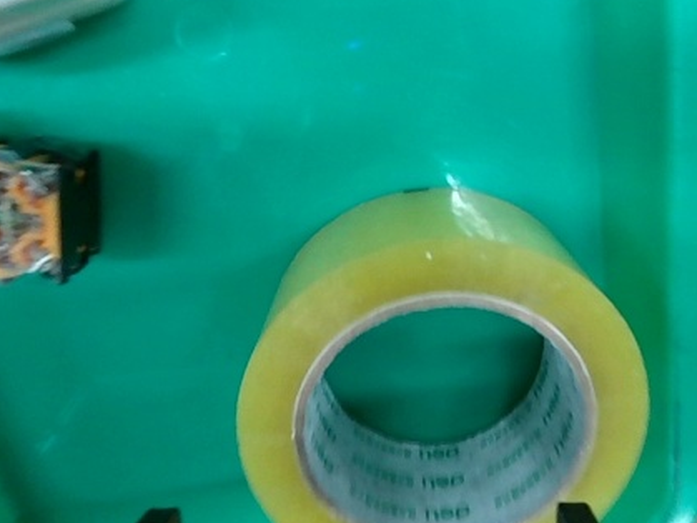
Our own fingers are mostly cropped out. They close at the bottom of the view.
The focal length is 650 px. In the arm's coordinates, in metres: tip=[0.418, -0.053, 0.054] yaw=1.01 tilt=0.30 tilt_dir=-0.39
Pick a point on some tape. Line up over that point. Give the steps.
Tape: pixel (391, 510)
Spot straight below the gripper: (372, 387)
Gap right in the picture ≈ 0.005 m
Gap up in the picture ≈ -0.024 m
Picture right, in the arm's axes = (cos(yaw), sin(yaw)) = (cos(1.01), sin(1.01)) = (0.532, 0.847)
Picture up, in the arm's axes = (-sin(yaw), cos(yaw)) = (-0.847, 0.532)
Move = gap right * picture right + gap up * picture up = 0.005 * (0.532, 0.847) + (-0.024) * (-0.847, 0.532) = (0.023, -0.009) m
New position = tip + move = (0.418, -0.053) + (0.023, -0.009) = (0.441, -0.062) m
Distance to move = sqrt(0.023^2 + (-0.009)^2) = 0.025 m
Lined up to begin with (within 0.02 m)? 0.025 >= 0.02, so no
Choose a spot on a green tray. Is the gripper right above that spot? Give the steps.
Green tray: pixel (391, 34)
Spot straight below the gripper: (372, 387)
Gap right in the picture ≈ 0.010 m
Gap up in the picture ≈ 0.114 m
Picture right, in the arm's axes = (cos(yaw), sin(yaw)) = (cos(1.01), sin(1.01)) = (0.532, 0.847)
Picture up, in the arm's axes = (-sin(yaw), cos(yaw)) = (-0.847, 0.532)
Move = gap right * picture right + gap up * picture up = 0.010 * (0.532, 0.847) + 0.114 * (-0.847, 0.532) = (-0.091, 0.069) m
New position = tip + move = (0.418, -0.053) + (-0.091, 0.069) = (0.327, 0.016) m
Distance to move = sqrt((-0.091)^2 + 0.069^2) = 0.114 m
Lined up (within 0.02 m)? 0.114 >= 0.02, so no
